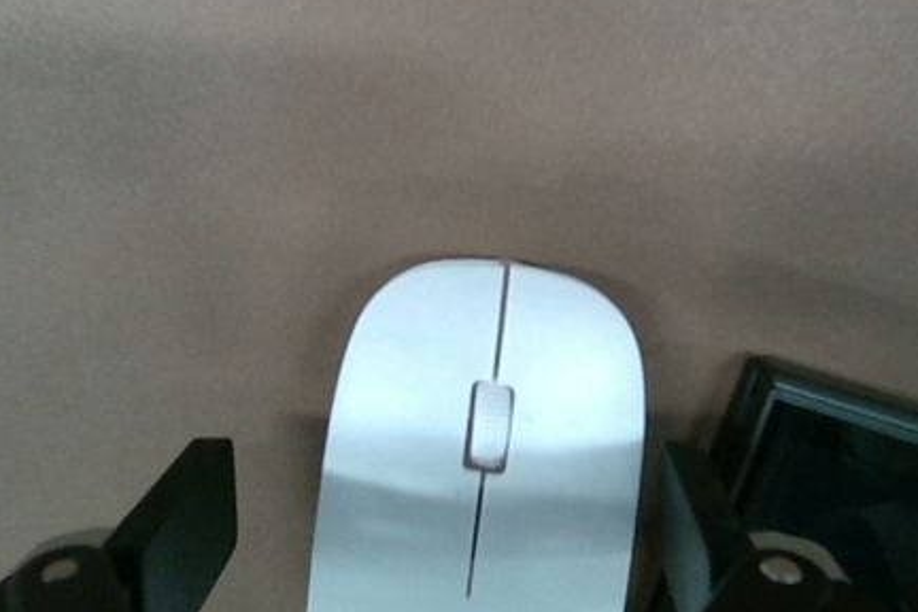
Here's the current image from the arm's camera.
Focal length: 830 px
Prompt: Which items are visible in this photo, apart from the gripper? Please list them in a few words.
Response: A white computer mouse and a dark, glossy object with a raised rim.

Prompt: sideways and vertical correction to aim the gripper at the white mouse seen at (479,477)? Report lengths in mm. A rough figure will do. Digits only. Use signs: + is right and up.
Response: +7, +16

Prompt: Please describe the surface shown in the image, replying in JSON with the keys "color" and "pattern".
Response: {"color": "brown", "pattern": "plain"}

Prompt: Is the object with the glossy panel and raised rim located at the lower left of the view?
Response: No, it is at the lower right.

